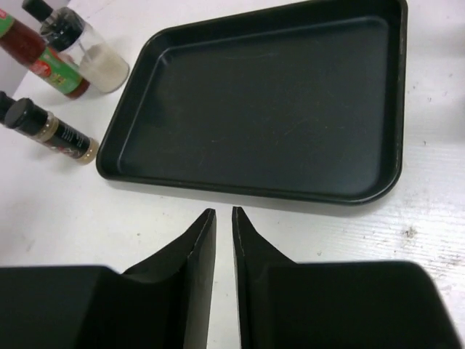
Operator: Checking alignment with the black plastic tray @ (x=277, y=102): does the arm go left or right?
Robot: Easy: right.
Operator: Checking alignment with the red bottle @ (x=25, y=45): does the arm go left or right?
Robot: Easy: left.
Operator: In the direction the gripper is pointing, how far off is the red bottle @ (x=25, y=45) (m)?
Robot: Looks like 0.320 m.
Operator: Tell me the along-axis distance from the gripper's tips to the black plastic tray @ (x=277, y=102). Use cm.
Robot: 18.6 cm forward.
